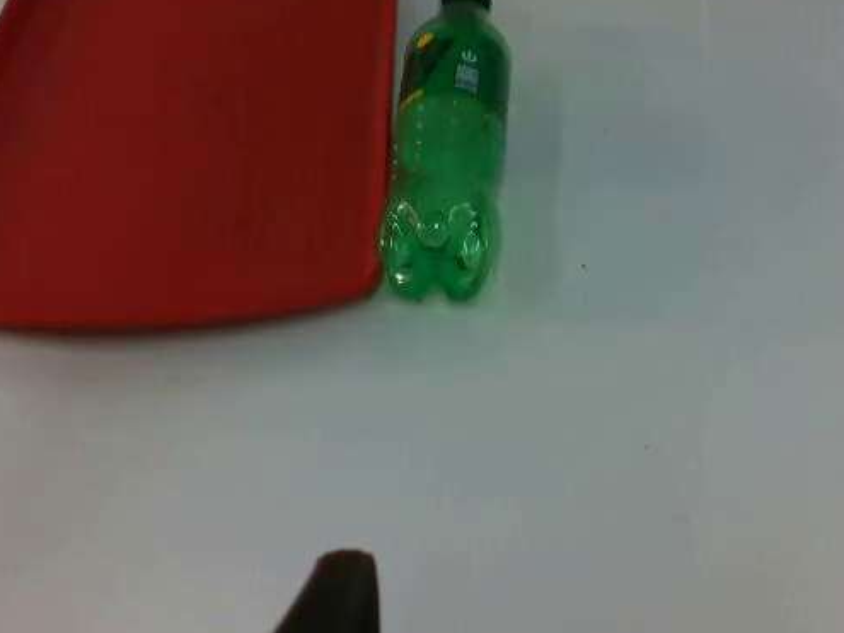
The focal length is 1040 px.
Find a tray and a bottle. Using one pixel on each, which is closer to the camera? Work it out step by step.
Tray: at (154, 118), depth ≈ 62.0 cm
Bottle: at (449, 135), depth ≈ 51.3 cm
Depths: 51.3 < 62.0
Closer: bottle
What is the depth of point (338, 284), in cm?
50.9
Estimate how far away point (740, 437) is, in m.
0.456
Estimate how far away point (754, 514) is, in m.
0.431
